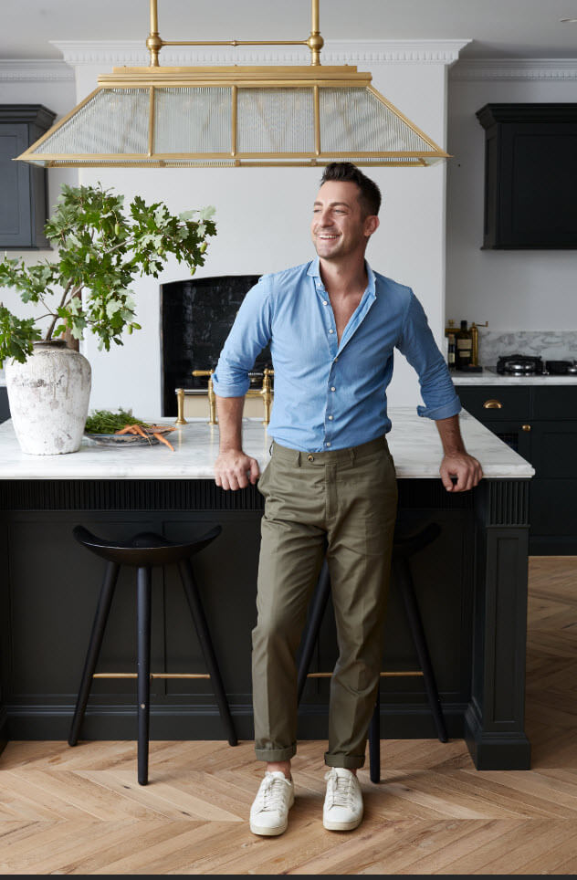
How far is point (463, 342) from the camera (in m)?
5.965
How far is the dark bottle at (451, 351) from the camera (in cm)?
598.0
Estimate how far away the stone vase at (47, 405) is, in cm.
293.9
